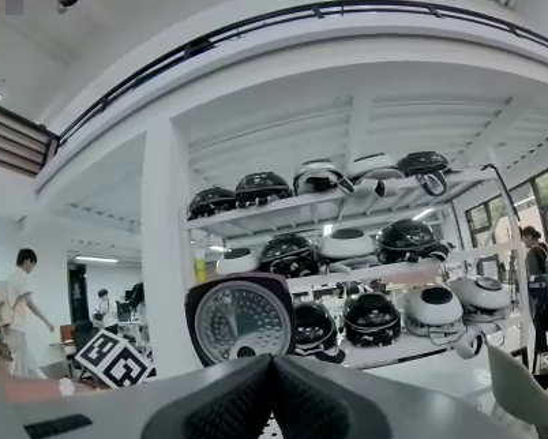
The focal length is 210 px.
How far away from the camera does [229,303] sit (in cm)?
45.3

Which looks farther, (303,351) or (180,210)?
(180,210)

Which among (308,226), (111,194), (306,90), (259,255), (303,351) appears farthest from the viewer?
(111,194)

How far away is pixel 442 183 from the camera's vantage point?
91.0 centimetres

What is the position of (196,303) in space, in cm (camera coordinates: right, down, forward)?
(-18.7, 19.8, 45.0)

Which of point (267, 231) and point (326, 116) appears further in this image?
point (326, 116)

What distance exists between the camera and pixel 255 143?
2267 millimetres

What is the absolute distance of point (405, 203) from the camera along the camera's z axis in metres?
1.457

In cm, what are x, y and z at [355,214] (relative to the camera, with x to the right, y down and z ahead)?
(64.5, -4.9, 159.9)

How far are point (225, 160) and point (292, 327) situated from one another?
2346 millimetres

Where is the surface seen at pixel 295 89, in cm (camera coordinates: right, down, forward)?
(14.5, -91.2, 136.0)

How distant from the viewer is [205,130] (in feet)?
6.278

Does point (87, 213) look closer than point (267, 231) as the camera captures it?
No

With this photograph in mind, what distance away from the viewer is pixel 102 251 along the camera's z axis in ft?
14.747

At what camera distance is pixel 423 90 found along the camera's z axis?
1.561 meters

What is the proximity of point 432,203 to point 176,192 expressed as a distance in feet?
6.405

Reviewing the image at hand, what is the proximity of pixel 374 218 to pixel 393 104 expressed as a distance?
1228 millimetres

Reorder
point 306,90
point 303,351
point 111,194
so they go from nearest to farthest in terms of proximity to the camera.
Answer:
point 303,351 → point 306,90 → point 111,194

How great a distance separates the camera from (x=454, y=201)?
1.419 meters

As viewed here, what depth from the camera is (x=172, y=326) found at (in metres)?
0.995

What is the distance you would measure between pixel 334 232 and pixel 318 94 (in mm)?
1050

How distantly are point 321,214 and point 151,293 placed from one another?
1.244m

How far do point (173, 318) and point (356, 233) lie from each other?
3.693ft
